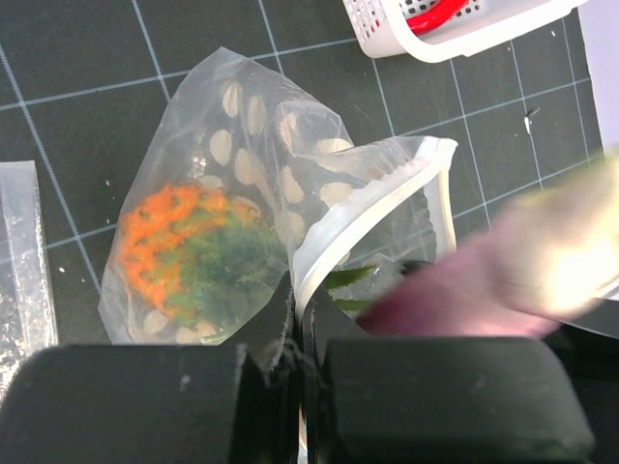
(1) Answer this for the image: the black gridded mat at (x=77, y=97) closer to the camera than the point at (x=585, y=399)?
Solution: No
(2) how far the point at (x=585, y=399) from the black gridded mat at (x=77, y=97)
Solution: Estimated: 0.376 metres.
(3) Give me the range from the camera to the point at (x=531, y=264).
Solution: Close to 0.089 metres.
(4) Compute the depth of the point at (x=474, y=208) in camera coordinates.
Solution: Depth: 0.457 metres.
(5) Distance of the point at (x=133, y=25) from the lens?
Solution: The point at (x=133, y=25) sits about 0.311 metres away.
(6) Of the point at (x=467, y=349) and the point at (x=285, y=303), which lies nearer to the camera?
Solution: The point at (x=467, y=349) is closer.
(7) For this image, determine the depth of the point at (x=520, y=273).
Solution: Looks like 0.092 metres.
